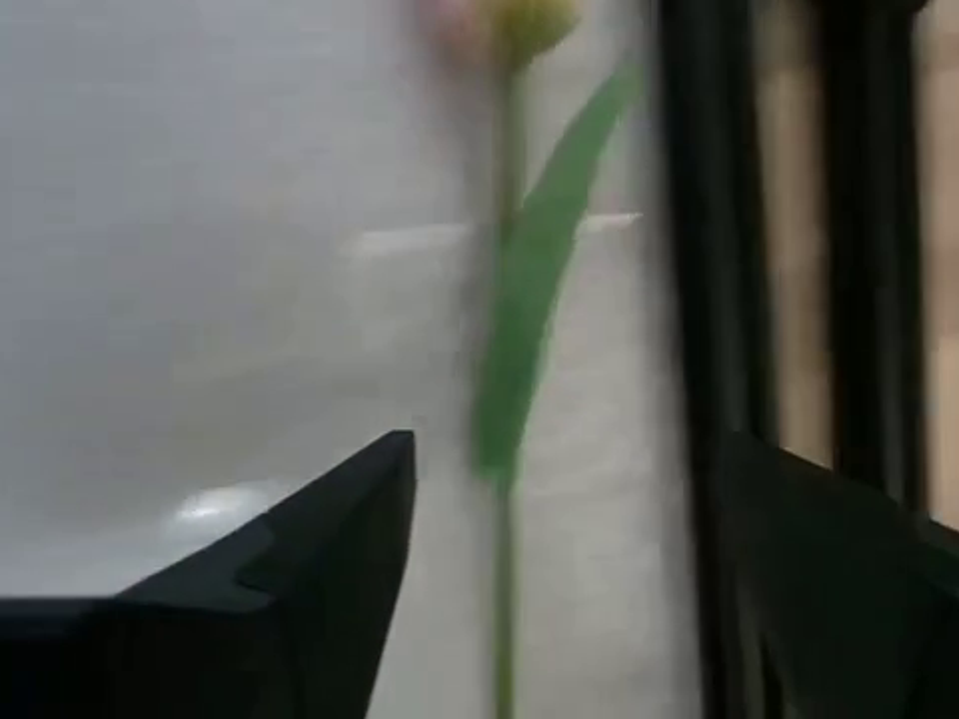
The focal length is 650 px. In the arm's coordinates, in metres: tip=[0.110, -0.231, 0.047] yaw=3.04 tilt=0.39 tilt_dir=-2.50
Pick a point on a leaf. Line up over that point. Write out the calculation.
Leaf: at (538, 242)
Going straight down, the gripper lands at: (484, 396)
Error right in the picture: about 0.016 m
Error up in the picture: about 0.041 m
Picture right, in the arm's axes = (cos(yaw), sin(yaw)) = (cos(3.04), sin(3.04)) = (-0.995, 0.101)
Picture up, in the arm's axes = (-sin(yaw), cos(yaw)) = (-0.101, -0.995)
Move = error right * picture right + error up * picture up = 0.016 * (-0.995, 0.101) + 0.041 * (-0.101, -0.995) = (-0.020, -0.039) m
Goal = tip + move = (0.110, -0.231) + (-0.020, -0.039) = (0.090, -0.270) m
Length of the move = sqrt((-0.020)^2 + (-0.039)^2) = 0.044 m
Lined up before moving (within 0.02 m)? 0.044 >= 0.02, so no
